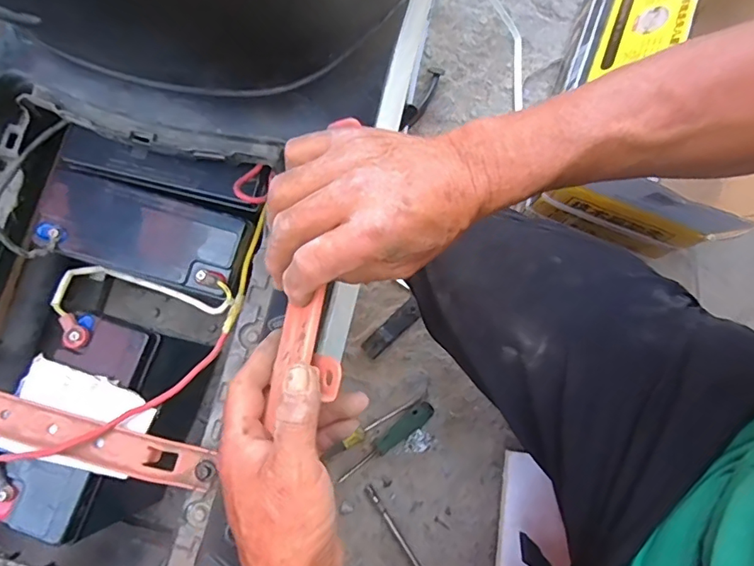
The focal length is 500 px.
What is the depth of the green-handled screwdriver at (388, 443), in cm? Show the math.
Opposite edges: (337, 483), (428, 401)
True span across the view ≈ 17.3 cm
Span in the image = sqrt((428 - 337)^2 + (483 - 401)^2) = 122 px
Depth = focal length * true span / span in the image = 500 * 17.3 / 122 = 70.9 cm
